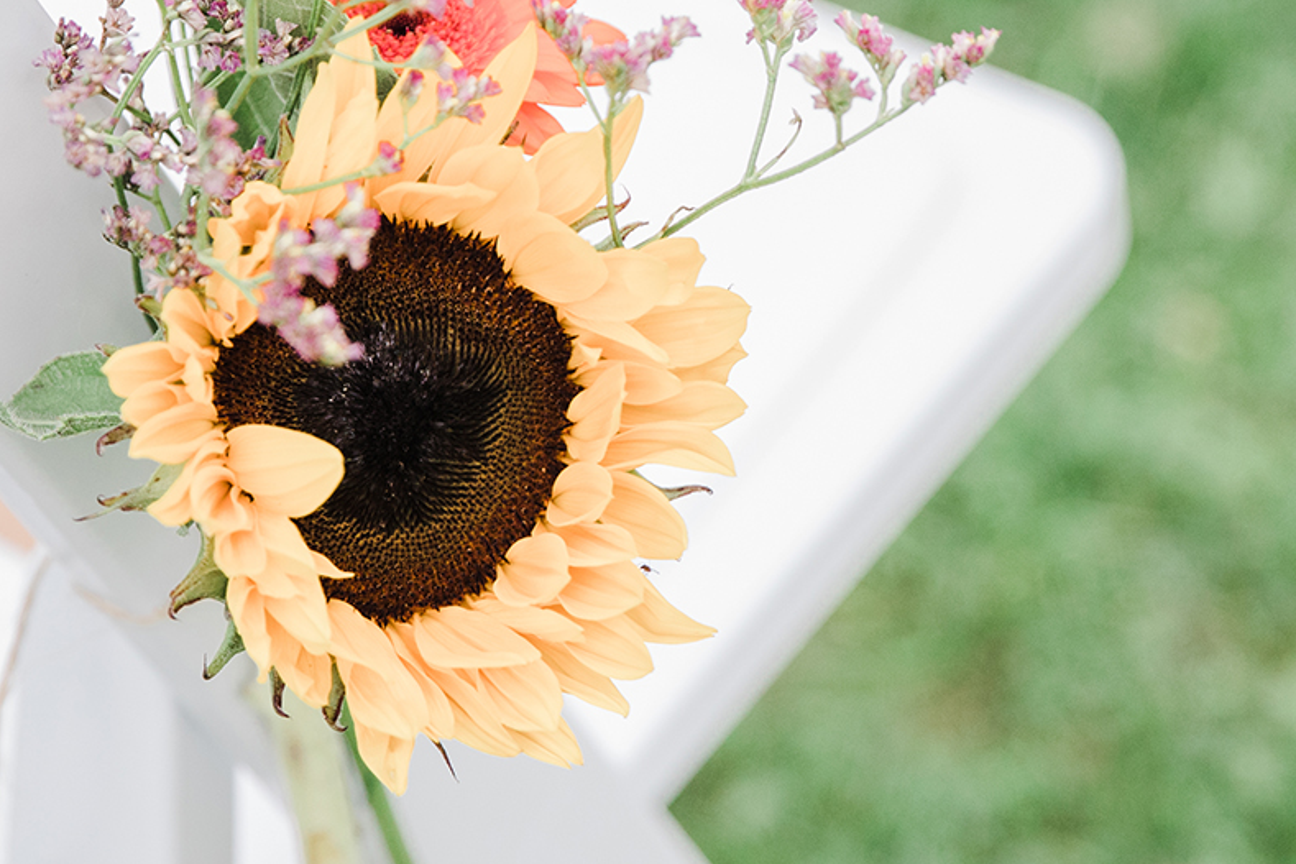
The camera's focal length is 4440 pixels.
- How much is the width of the sunflower @ (439, 424), in centimeters? Answer in JSON.
- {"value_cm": 10.1}
- How far back from the lens is the chair seat @ (820, 250), in centimeters? Answer in JSON.
- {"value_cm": 101.8}
- What's the z-distance of the flower bouquet from the camera, in centimeters? Answer in JSON.
- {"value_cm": 68.2}
